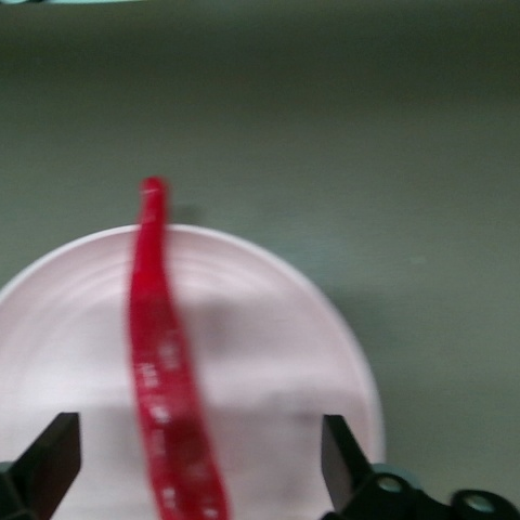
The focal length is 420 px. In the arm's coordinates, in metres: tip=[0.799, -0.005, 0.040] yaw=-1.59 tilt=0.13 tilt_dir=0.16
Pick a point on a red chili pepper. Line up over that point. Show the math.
Red chili pepper: pixel (183, 470)
Where the gripper would land: (210, 393)
Gap right in the image: about -0.013 m
Gap up in the image: about -0.035 m
Image right, in the arm's axes = (cos(yaw), sin(yaw)) = (cos(-1.59), sin(-1.59)) = (-0.019, -1.000)
Image up, in the arm's axes = (-sin(yaw), cos(yaw)) = (1.000, -0.019)
Move = gap right * image right + gap up * image up = -0.013 * (-0.019, -1.000) + (-0.035) * (1.000, -0.019) = (-0.035, 0.014) m
New position = tip + move = (0.799, -0.005) + (-0.035, 0.014) = (0.764, 0.009) m
Distance to move = sqrt((-0.035)^2 + 0.014^2) = 0.038 m
Lined up already (within 0.02 m)? 0.038 >= 0.02, so no
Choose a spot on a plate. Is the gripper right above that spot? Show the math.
Plate: pixel (280, 362)
Where the gripper would land: (210, 393)
Gap right in the image: about 0.035 m
Gap up in the image: about 0.015 m
Image right, in the arm's axes = (cos(yaw), sin(yaw)) = (cos(-1.59), sin(-1.59)) = (-0.019, -1.000)
Image up, in the arm's axes = (-sin(yaw), cos(yaw)) = (1.000, -0.019)
Move = gap right * image right + gap up * image up = 0.035 * (-0.019, -1.000) + 0.015 * (1.000, -0.019) = (0.014, -0.035) m
New position = tip + move = (0.799, -0.005) + (0.014, -0.035) = (0.813, -0.040) m
Distance to move = sqrt(0.014^2 + (-0.035)^2) = 0.038 m
Lined up (within 0.02 m)? 0.038 >= 0.02, so no
